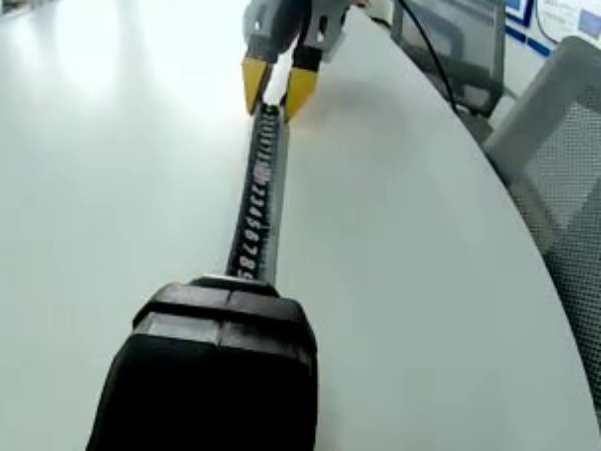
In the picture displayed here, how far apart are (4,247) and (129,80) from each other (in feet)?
0.940

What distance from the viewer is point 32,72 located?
464 millimetres

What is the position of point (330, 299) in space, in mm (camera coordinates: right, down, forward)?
(15, 37, 211)

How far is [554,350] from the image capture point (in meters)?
0.211

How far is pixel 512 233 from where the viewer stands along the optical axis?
0.291 meters

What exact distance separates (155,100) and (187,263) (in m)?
0.236

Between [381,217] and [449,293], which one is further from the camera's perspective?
[381,217]

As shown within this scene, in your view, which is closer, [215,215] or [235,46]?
[215,215]

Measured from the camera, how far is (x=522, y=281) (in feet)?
0.825

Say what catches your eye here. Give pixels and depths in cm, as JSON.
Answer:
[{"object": "blade", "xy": [262, 193], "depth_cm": 25.2}, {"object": "black case", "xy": [203, 434], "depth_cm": 6.2}]

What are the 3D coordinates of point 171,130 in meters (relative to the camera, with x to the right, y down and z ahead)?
(-0.103, -0.082, 0.332)

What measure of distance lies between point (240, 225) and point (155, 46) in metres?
0.454

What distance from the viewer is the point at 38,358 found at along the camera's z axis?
0.155 meters

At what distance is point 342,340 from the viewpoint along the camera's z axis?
19.2 centimetres

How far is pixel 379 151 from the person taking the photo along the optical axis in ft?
1.136

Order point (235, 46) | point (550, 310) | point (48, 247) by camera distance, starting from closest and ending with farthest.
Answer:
point (48, 247)
point (550, 310)
point (235, 46)

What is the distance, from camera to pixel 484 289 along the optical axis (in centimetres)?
23.8

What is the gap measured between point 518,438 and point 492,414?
19 mm
